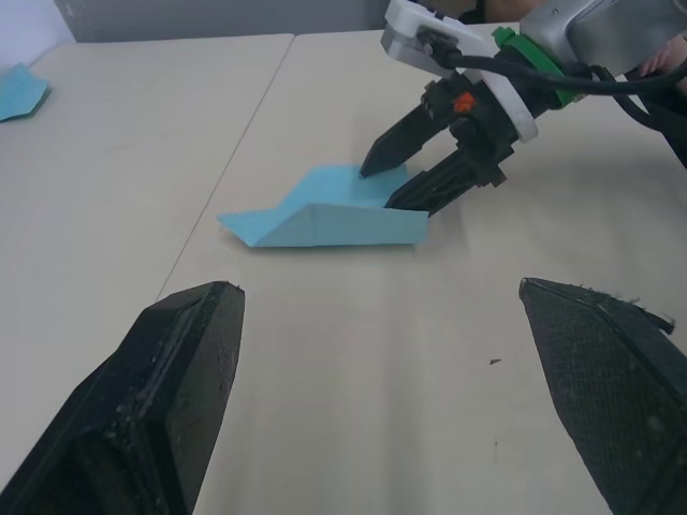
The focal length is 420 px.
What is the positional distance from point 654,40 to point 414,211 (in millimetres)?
154

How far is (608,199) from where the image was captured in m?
0.32

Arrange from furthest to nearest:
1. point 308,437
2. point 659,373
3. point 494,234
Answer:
1. point 494,234
2. point 308,437
3. point 659,373

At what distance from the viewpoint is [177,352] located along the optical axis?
2.54 inches

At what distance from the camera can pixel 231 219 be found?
33.1cm

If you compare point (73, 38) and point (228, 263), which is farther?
point (73, 38)

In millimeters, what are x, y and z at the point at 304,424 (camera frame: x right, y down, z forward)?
(-21, 91, 226)

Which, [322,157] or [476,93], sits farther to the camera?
[322,157]

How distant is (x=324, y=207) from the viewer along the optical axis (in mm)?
271

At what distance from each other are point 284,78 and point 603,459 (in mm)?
525

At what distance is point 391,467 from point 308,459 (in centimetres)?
4.2

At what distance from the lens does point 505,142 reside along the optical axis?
0.25 m

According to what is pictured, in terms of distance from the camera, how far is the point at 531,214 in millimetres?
315

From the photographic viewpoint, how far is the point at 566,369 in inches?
3.23

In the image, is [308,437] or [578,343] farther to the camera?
[308,437]

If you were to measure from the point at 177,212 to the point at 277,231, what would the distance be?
0.369 feet

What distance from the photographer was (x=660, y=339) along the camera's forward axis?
0.07 meters

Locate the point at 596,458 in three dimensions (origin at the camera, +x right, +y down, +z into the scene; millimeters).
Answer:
(44, 35, 72)

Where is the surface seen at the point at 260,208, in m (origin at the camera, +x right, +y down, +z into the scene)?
(-0.067, -0.038, 0.338)

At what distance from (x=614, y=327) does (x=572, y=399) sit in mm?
19

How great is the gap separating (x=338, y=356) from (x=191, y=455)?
0.19 meters

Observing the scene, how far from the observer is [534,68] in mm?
226

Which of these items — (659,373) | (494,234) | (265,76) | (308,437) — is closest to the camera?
(659,373)
